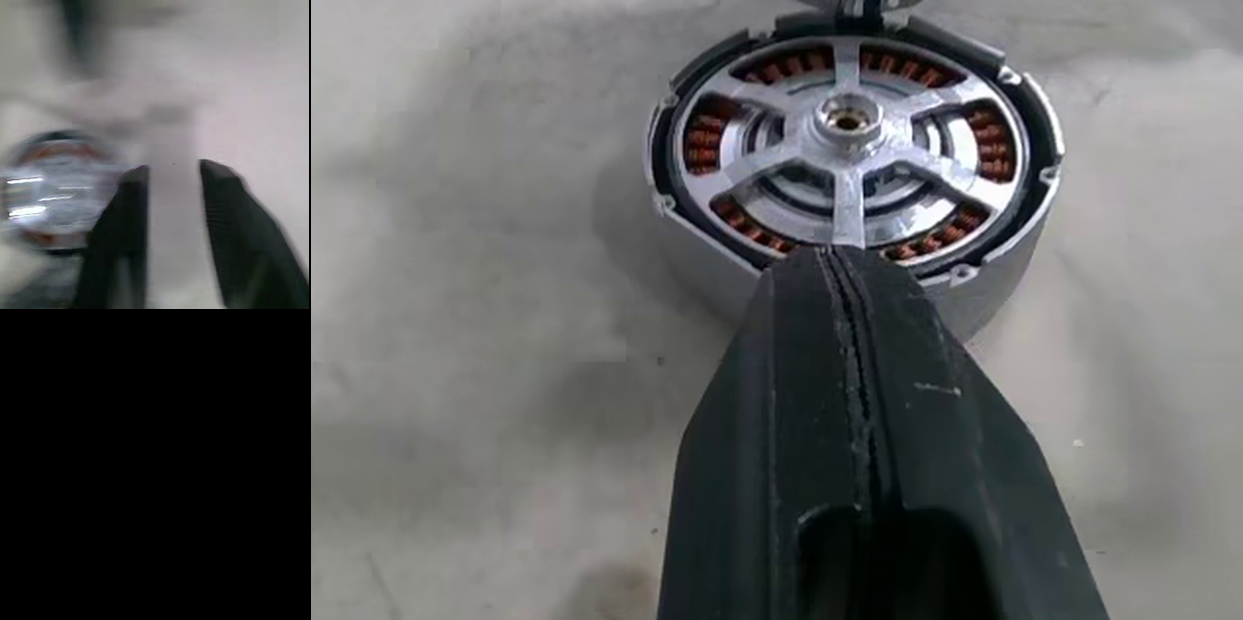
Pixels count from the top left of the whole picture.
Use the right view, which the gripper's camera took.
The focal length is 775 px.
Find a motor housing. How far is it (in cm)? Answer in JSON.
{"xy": [986, 284], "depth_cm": 15.0}
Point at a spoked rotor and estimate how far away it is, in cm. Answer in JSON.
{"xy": [845, 122], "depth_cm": 17.2}
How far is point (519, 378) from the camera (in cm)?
16.8
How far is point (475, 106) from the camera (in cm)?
23.2
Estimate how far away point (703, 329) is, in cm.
17.4
